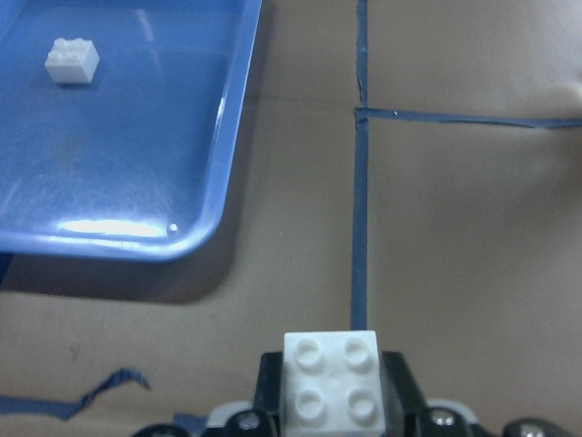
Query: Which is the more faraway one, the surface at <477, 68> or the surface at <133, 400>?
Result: the surface at <477, 68>
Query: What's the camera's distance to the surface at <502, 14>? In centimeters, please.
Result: about 44.4 centimetres
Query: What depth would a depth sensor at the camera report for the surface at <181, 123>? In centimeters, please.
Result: about 36.8 centimetres
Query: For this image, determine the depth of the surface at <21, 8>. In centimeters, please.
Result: about 44.8 centimetres
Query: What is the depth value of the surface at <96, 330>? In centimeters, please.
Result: about 28.0 centimetres
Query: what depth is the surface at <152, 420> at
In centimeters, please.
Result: about 25.4 centimetres
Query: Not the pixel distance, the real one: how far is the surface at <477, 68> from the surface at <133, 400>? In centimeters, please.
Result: about 37.6 centimetres
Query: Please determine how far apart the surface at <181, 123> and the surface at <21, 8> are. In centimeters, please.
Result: about 23.3 centimetres
